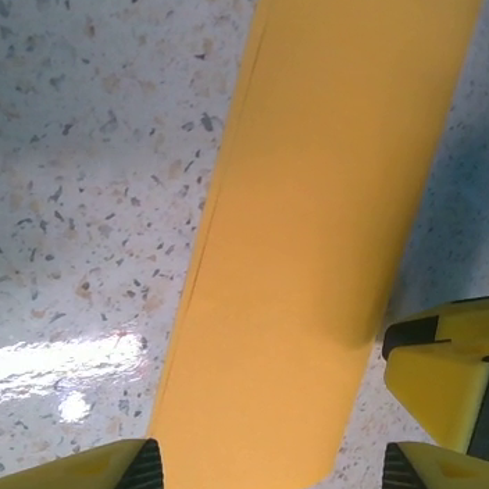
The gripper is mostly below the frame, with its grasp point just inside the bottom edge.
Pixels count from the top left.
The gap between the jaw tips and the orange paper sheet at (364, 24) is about 13.6 cm.
